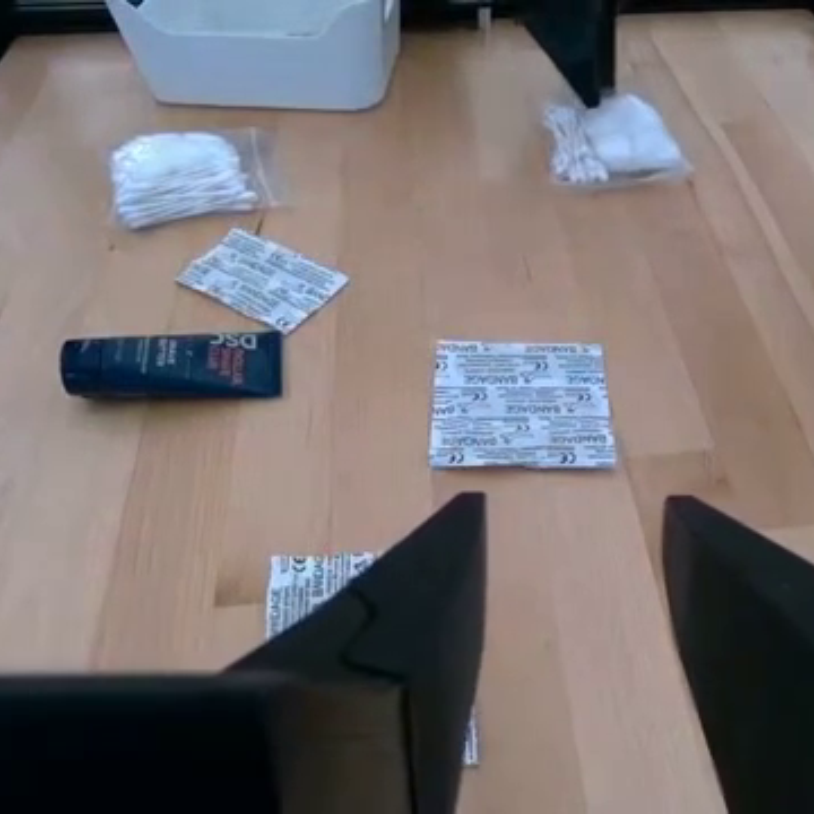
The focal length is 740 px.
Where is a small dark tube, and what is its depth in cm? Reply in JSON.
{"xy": [197, 365], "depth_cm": 37.1}
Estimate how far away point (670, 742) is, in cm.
27.5
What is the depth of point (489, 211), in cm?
48.0
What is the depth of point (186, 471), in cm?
34.8
